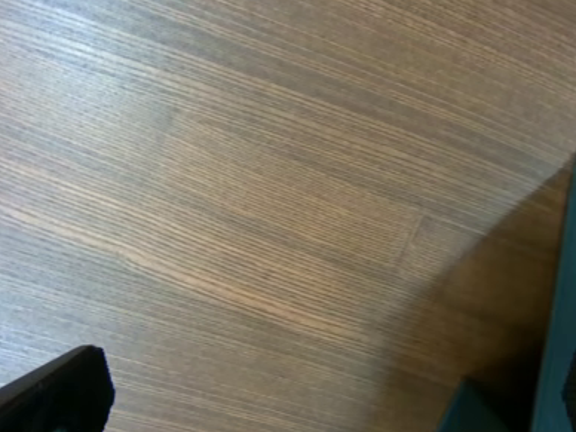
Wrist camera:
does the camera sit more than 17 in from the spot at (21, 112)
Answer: nope
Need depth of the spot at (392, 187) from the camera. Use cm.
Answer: 29.8 cm
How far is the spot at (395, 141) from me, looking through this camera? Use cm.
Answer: 29.2 cm
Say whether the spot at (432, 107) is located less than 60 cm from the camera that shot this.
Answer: yep
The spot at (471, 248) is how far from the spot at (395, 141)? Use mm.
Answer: 88 mm
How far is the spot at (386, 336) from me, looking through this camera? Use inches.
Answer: 12.5 in
